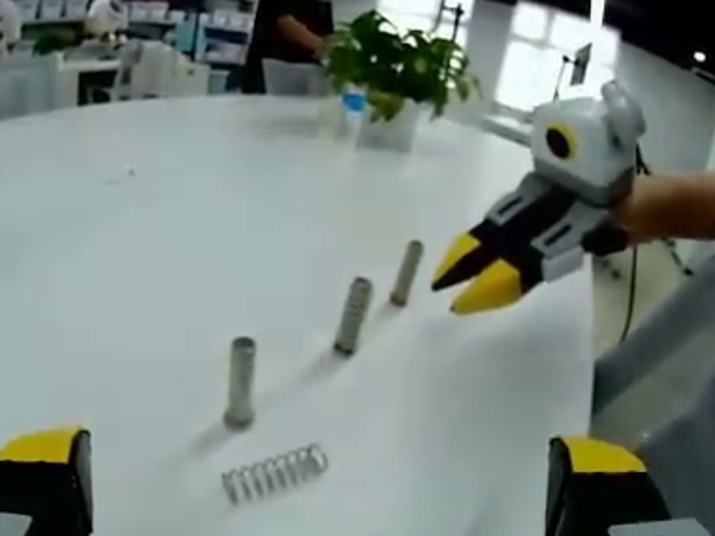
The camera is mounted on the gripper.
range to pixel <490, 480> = 0.201 m
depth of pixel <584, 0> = 3.434 m
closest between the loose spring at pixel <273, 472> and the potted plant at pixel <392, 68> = the loose spring
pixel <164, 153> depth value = 0.578 m
